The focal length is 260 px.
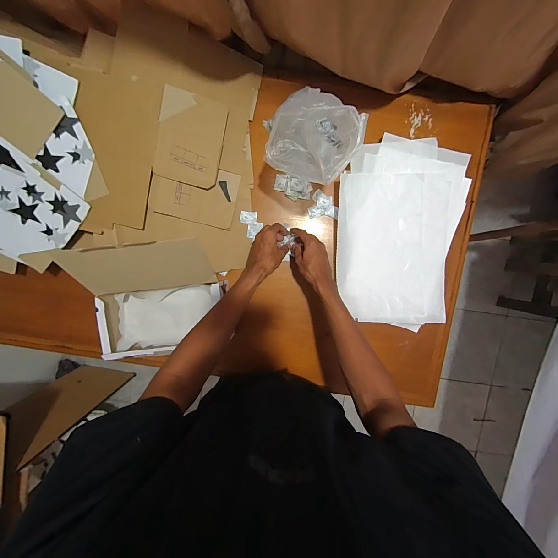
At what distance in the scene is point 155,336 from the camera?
2.215 feet

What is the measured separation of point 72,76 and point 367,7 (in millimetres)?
576

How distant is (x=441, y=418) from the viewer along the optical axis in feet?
4.707

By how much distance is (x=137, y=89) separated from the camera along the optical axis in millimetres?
550

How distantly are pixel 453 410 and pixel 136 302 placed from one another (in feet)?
5.542

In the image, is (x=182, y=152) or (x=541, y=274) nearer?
(x=182, y=152)

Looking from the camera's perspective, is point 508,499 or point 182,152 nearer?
point 182,152

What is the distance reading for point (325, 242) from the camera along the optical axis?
666 millimetres

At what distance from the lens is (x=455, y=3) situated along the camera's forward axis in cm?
40.6

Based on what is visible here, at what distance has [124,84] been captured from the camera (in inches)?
21.59

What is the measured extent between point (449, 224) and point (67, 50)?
94.8 cm

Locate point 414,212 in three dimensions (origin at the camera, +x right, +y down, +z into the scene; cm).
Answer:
(32.7, -15.9, 63.5)

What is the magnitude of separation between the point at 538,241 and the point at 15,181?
1880mm

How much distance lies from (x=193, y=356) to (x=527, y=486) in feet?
3.336

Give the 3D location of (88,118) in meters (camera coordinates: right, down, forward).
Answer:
(-0.399, -0.336, 0.553)

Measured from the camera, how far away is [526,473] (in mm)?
757

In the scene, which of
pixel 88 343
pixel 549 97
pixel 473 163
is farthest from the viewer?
pixel 88 343

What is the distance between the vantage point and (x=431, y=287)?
2.137 ft

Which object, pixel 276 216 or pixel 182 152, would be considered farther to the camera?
pixel 276 216

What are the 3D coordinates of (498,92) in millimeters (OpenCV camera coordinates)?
(489, -415, 589)

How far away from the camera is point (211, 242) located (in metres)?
0.641

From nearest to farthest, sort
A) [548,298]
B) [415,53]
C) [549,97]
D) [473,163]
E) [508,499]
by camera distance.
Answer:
[415,53]
[549,97]
[473,163]
[508,499]
[548,298]

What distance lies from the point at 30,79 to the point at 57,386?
49.50 inches
